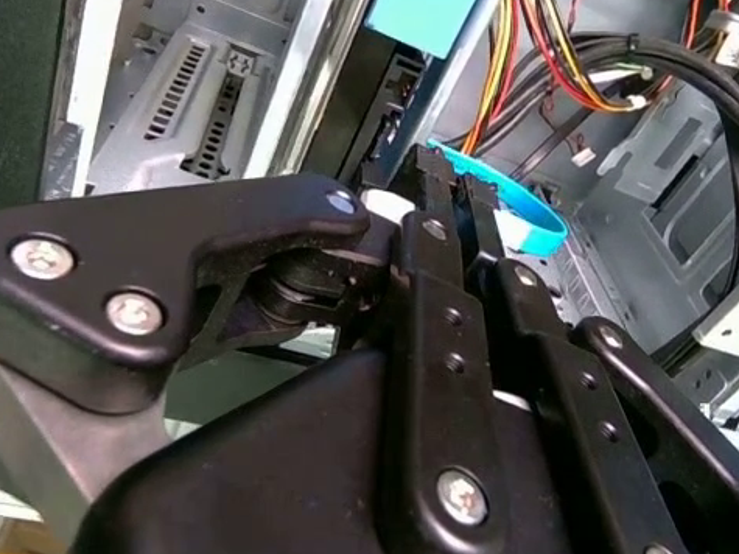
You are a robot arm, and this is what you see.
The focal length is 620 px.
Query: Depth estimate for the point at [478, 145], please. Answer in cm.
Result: The depth is 24.7 cm.
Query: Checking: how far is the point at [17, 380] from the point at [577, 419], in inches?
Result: About 2.8 in apart.
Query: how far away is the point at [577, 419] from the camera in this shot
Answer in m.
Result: Maybe 0.086 m.
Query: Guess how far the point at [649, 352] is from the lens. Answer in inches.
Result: That's 10.2 in.
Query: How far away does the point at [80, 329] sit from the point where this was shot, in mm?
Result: The depth is 67 mm.
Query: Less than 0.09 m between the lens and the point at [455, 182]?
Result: No
